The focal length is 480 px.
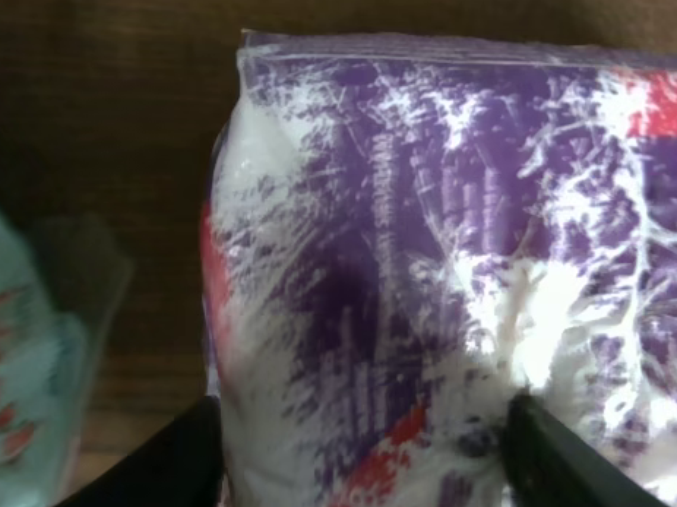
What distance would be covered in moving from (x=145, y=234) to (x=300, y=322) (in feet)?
0.226

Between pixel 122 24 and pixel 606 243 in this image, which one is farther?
pixel 122 24

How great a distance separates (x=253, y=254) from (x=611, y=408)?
0.215ft

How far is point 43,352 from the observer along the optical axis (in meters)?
0.099

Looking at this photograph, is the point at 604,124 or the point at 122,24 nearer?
the point at 604,124

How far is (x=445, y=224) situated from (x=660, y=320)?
0.043 meters

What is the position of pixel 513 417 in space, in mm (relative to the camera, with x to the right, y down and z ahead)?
(30, 28, 81)

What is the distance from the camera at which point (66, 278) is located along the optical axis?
0.404 ft

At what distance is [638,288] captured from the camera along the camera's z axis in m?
0.079

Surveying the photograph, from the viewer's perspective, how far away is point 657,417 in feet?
0.264

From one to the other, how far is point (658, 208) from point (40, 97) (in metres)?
0.138

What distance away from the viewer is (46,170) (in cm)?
12.0

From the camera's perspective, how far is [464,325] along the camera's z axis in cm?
7.5

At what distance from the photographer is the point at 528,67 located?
0.076m

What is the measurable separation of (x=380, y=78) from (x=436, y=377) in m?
0.048

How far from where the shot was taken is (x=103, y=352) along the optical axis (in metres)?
0.126

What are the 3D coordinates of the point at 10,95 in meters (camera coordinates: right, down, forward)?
(-0.080, -0.039, 0.117)

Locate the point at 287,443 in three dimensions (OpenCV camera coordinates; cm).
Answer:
(-0.8, 3.0, 7.5)

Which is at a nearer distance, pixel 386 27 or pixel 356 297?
pixel 356 297

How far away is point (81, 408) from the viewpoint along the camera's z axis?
12.7cm

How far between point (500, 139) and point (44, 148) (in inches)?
4.29
